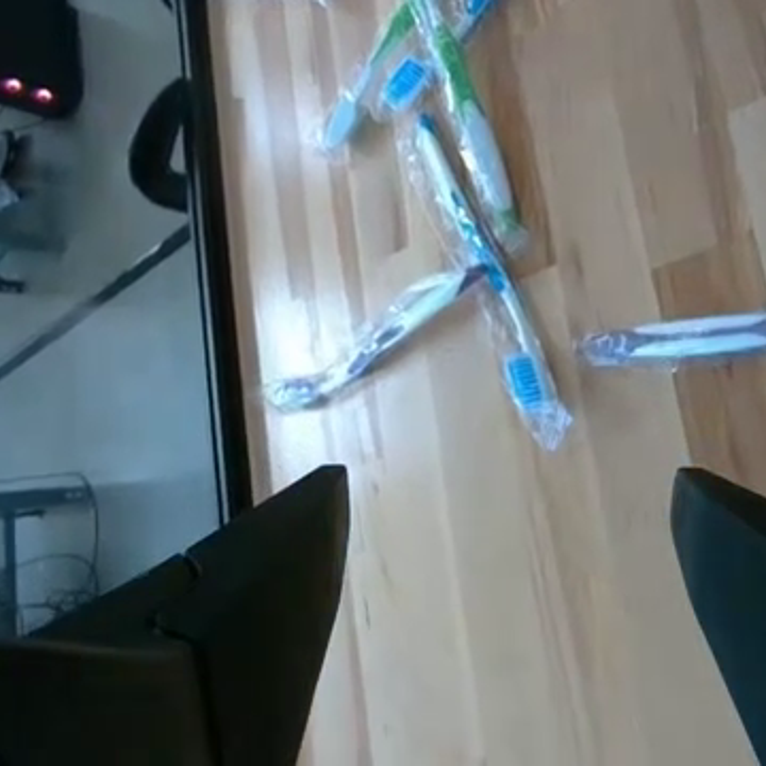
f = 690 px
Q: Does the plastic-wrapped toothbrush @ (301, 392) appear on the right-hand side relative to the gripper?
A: Nope
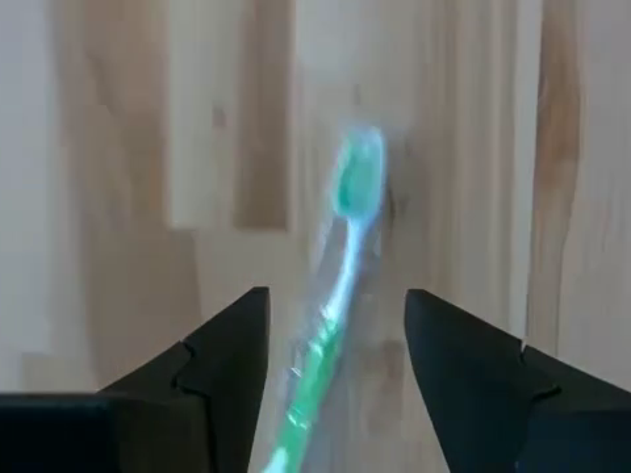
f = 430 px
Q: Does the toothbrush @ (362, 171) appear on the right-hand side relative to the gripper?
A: Yep
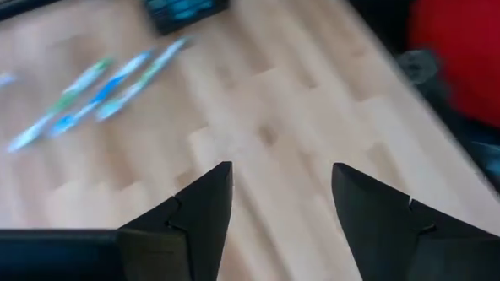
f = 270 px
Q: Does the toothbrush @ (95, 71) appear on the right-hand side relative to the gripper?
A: Nope
